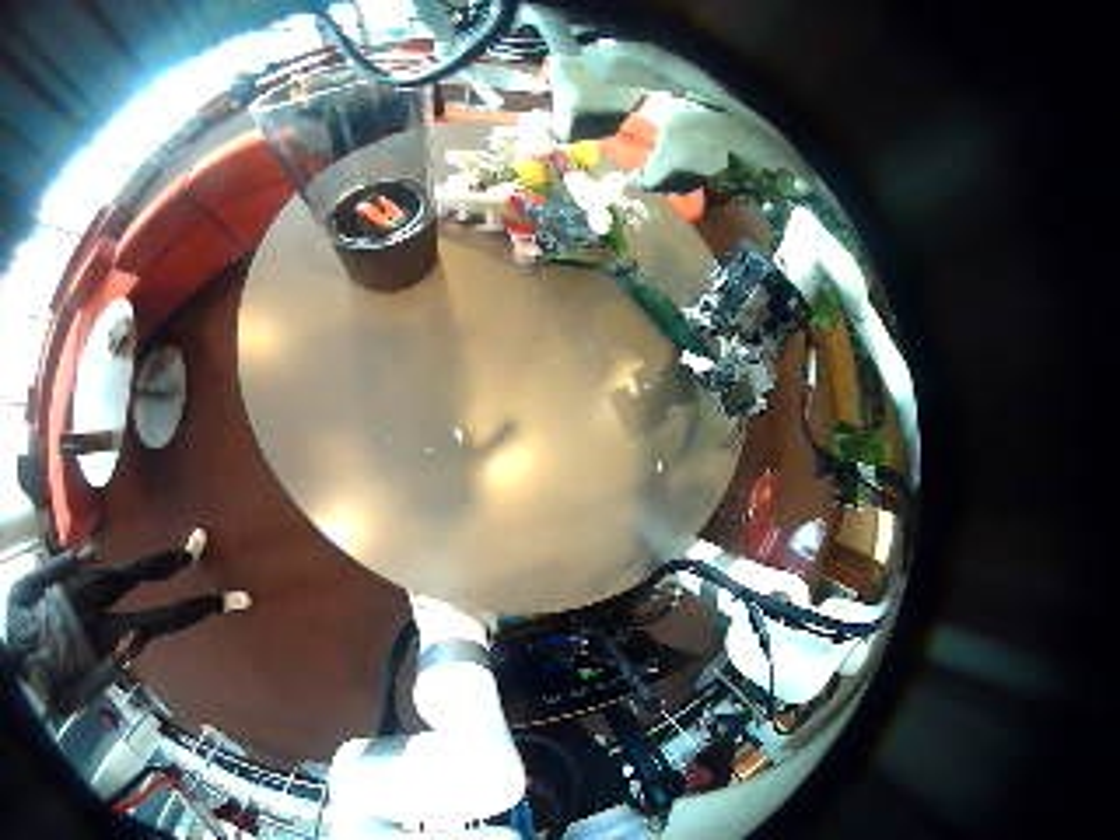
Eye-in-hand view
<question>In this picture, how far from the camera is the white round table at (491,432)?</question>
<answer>303 mm</answer>
